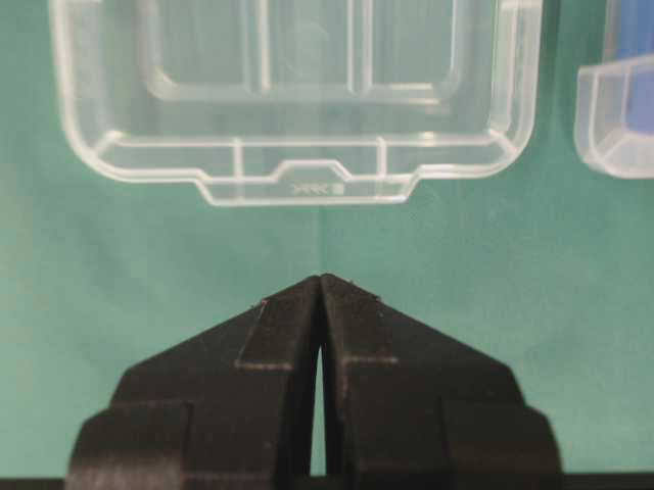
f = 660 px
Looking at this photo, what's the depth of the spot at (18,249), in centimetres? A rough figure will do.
About 28 centimetres from the camera.
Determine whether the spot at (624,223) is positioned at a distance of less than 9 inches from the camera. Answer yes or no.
No
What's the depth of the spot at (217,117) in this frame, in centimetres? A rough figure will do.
About 27 centimetres from the camera.
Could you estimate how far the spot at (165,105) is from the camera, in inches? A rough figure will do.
The spot at (165,105) sits about 11 inches away.
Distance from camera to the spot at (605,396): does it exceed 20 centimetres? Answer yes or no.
Yes
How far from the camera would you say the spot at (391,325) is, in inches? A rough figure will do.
That's 4 inches.
